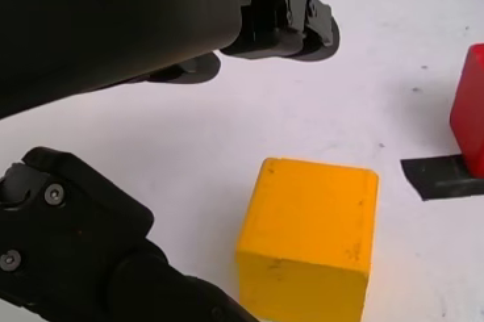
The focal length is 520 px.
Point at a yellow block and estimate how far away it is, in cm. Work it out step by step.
Position in the image: (304, 253)
Endpoints: (241, 234), (370, 255)
Size in pixels = sqrt((370 - 241)^2 + (255 - 234)^2) = 131 px
Real size: about 4.7 cm
Distance = focal length * real size / size in pixels = 520 * 4.7 / 131 = 18.7 cm
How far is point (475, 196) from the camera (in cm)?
25.3
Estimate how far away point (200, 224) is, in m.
0.262
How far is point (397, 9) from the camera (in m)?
0.361
